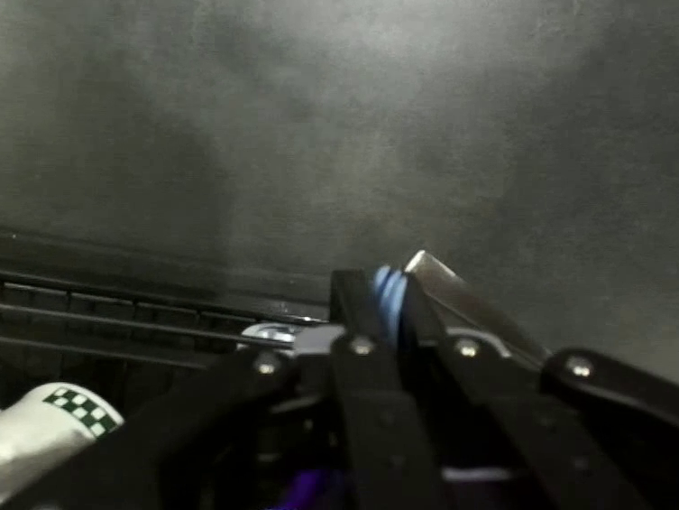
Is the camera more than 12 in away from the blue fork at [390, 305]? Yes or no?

no

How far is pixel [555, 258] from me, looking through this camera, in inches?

14.1 in

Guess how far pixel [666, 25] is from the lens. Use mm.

334 mm

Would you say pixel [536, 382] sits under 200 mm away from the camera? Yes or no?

yes

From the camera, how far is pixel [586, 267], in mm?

364 mm

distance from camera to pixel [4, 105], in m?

0.276 m

